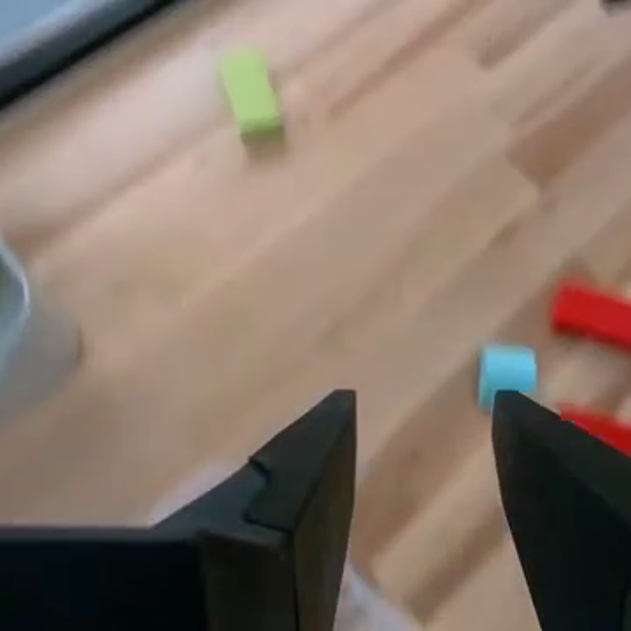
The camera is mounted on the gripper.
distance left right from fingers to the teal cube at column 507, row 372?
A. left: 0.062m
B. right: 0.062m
B. right: 0.062m
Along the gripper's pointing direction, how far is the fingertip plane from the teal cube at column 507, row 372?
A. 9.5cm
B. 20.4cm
B. 20.4cm
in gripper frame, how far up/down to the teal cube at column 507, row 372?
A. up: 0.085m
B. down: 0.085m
B. down: 0.085m
